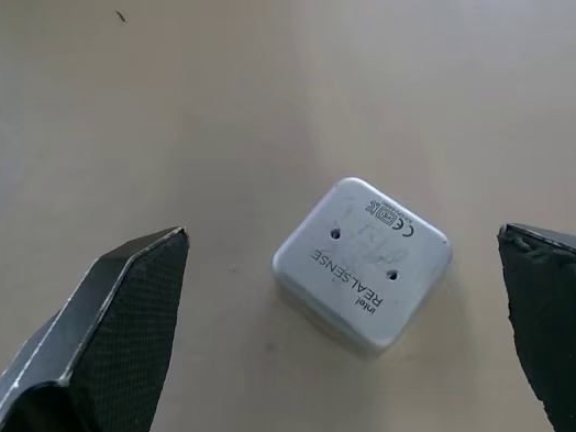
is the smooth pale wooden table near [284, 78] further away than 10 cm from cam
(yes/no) Yes.
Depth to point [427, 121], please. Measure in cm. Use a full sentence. Measured from the camera, point [427, 121] is 16.5 cm away.
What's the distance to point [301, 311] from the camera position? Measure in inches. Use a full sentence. From where the picture was taken, point [301, 311] is about 5.1 in away.
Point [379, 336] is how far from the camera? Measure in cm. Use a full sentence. Along the camera's viewing axis, point [379, 336] is 11.6 cm out.
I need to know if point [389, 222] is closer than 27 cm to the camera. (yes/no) Yes.
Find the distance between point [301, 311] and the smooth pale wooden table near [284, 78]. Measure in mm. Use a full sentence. A string stretched from point [301, 311] to the smooth pale wooden table near [284, 78] would measure 98 mm.
